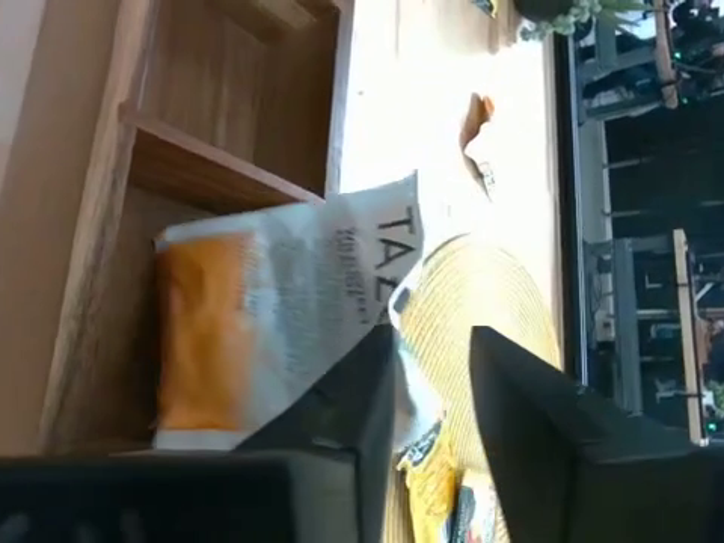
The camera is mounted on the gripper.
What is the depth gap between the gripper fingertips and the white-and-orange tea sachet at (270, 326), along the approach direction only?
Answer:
0.018 m
